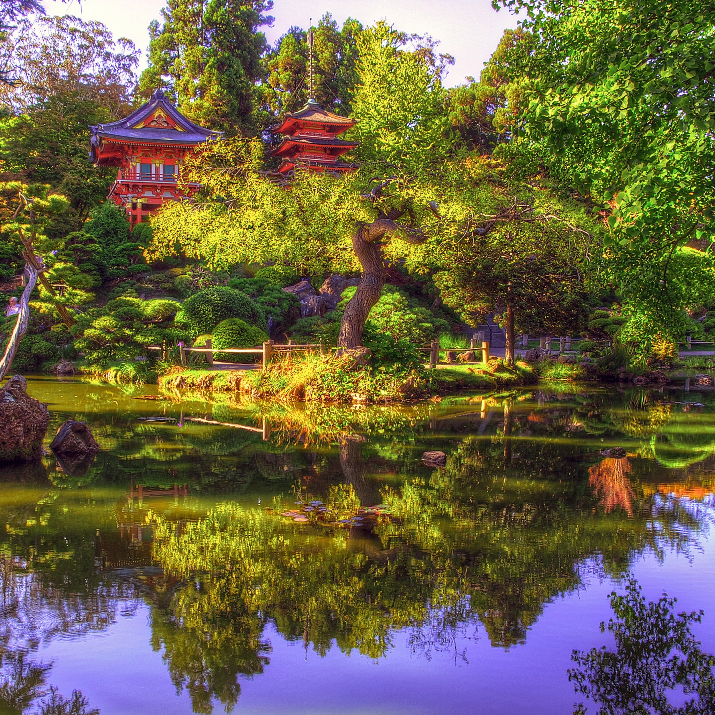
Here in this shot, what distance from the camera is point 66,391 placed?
1510 cm

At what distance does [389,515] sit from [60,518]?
9.40 ft

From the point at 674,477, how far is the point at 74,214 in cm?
2645

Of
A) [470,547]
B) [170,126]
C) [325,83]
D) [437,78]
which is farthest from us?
[325,83]

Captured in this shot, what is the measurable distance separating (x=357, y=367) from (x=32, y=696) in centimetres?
1168

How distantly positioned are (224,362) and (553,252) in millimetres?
9320

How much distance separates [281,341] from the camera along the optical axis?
870 inches

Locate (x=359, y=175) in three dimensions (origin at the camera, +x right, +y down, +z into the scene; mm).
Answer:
(42, -3960, 14078)

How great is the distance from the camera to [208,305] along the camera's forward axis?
18.9m

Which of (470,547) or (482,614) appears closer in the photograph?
(482,614)

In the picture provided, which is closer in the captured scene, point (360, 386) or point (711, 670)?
point (711, 670)

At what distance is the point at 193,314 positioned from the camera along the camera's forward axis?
18.8 m

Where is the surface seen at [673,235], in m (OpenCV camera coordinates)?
(2.64, -1.02, 5.39)

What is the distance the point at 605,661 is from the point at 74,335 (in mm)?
17814

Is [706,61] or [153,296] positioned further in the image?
[153,296]

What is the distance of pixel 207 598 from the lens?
405 centimetres

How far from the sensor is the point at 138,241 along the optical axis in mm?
25656

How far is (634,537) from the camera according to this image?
17.3 feet

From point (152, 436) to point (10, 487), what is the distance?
3043mm

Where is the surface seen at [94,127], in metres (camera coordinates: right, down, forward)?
(-10.91, -9.53, 26.88)

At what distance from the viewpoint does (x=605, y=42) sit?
447 cm

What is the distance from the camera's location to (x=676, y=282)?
6551mm

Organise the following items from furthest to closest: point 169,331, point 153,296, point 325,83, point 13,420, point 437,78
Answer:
point 325,83 → point 153,296 → point 169,331 → point 437,78 → point 13,420
